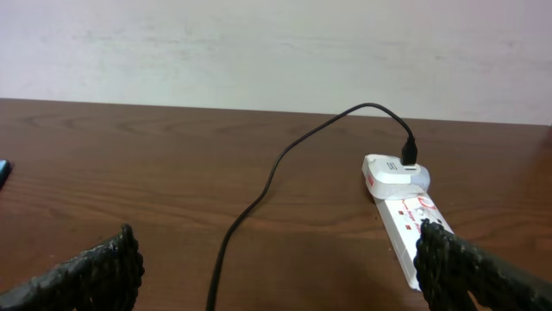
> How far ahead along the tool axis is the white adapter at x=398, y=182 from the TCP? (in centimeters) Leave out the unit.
20.6
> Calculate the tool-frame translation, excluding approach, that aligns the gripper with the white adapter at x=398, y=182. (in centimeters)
right 14.1, then down 9.1
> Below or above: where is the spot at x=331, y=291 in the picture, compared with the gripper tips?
below
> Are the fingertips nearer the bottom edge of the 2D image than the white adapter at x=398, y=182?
yes
